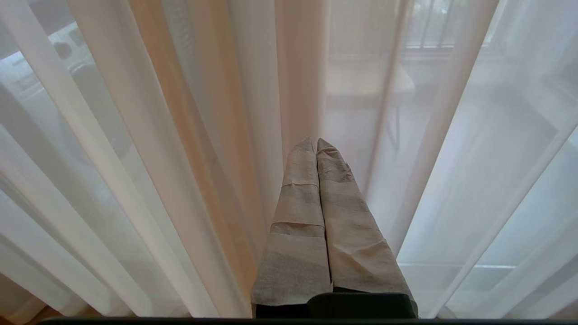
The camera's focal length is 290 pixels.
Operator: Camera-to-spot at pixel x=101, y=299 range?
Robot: about 98.6 cm
